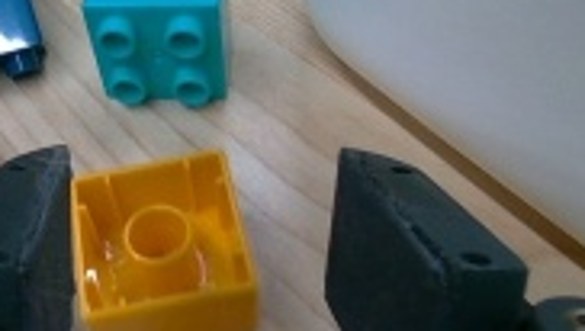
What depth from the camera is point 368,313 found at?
9.3 cm

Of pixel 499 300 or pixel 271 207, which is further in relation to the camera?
pixel 271 207

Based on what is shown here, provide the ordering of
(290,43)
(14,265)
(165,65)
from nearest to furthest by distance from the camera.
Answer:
1. (14,265)
2. (165,65)
3. (290,43)

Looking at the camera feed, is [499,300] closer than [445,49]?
Yes

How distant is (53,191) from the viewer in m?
0.088

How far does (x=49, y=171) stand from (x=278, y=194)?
2.94 inches

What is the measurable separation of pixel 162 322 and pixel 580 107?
0.078m

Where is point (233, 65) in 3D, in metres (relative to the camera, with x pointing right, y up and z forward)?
(-0.016, 0.026, 0.185)

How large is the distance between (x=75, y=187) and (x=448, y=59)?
7.5 centimetres

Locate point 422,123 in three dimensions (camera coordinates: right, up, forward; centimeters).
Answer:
(2.7, 0.9, 16.0)

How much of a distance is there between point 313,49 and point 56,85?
0.226ft

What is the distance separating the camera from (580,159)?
5.07 inches

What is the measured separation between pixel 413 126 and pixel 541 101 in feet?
0.154

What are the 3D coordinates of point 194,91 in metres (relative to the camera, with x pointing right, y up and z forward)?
(-0.025, 0.018, 0.172)

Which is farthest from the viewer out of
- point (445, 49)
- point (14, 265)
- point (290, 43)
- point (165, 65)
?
point (290, 43)

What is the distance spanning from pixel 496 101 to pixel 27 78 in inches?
4.63

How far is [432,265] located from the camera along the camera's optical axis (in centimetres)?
7.8

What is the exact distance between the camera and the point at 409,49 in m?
0.148

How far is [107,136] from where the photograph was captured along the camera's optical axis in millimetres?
170

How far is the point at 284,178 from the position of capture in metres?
0.163

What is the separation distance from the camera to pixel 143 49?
0.162 meters

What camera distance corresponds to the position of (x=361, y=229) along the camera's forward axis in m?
0.095

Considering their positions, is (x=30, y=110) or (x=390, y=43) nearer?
(x=390, y=43)
